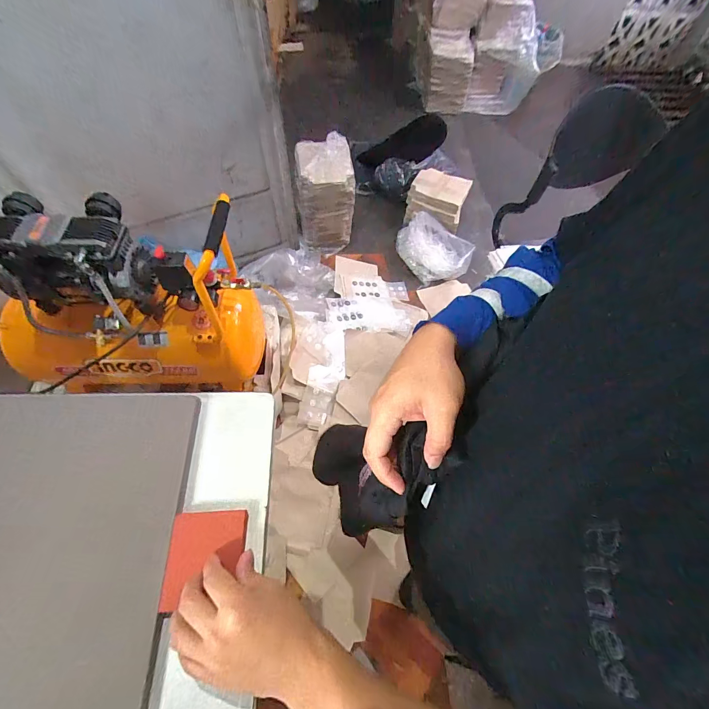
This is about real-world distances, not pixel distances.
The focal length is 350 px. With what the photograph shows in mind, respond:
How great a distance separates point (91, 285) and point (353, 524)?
762mm

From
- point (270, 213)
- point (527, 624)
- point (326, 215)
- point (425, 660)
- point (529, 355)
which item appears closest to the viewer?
point (527, 624)

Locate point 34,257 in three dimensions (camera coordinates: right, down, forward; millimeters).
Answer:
(-658, -200, 713)

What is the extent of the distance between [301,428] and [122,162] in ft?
3.503

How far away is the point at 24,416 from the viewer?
0.429 meters

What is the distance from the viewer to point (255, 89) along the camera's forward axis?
1.088m

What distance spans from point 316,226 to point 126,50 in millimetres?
936

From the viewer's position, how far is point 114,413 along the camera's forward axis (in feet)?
1.482

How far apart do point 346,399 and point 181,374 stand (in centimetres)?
58.9

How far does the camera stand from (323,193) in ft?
5.211

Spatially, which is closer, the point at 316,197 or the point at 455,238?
the point at 316,197

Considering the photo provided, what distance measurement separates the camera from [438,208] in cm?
178.9

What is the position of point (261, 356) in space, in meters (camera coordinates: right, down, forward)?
(-0.328, 0.005, 1.220)

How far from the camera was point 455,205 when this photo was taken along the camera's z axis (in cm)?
184.6

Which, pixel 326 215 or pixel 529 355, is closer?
pixel 529 355

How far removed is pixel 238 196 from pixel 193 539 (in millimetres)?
1301

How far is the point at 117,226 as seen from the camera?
0.741 m

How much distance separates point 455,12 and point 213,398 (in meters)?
2.658

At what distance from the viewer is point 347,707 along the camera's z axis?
0.268 metres

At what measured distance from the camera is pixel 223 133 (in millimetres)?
1120

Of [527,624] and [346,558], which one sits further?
[346,558]

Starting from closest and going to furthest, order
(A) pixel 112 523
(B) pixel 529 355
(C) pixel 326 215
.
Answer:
(B) pixel 529 355 < (A) pixel 112 523 < (C) pixel 326 215

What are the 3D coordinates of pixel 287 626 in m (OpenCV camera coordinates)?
(-0.058, 0.235, 0.299)
